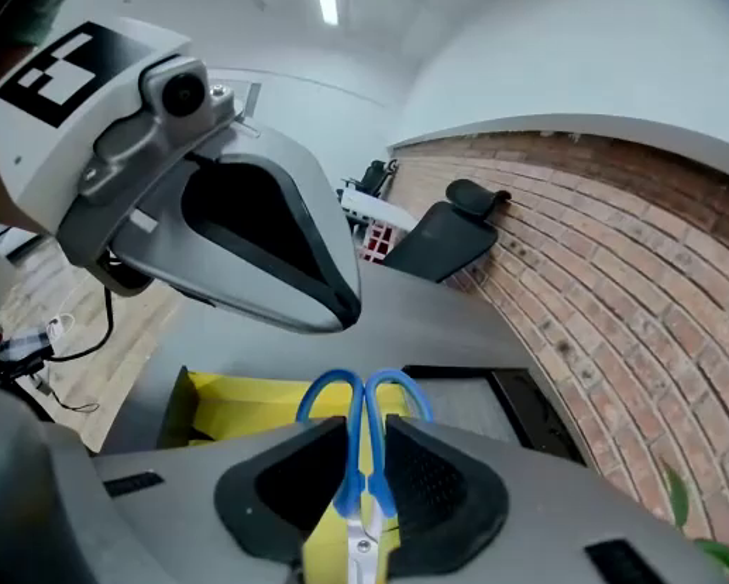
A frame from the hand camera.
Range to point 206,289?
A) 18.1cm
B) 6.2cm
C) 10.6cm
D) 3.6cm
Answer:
B
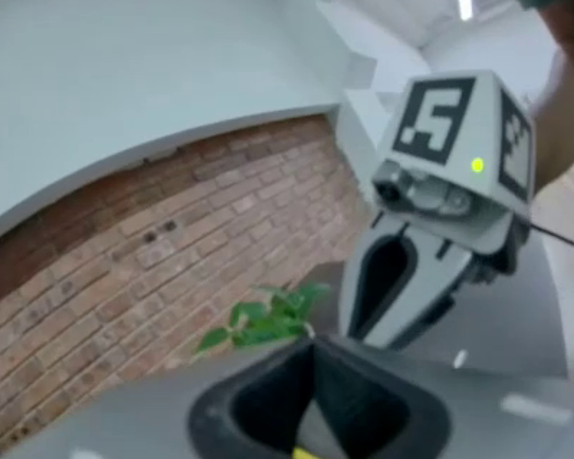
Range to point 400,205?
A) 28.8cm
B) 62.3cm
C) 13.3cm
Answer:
C
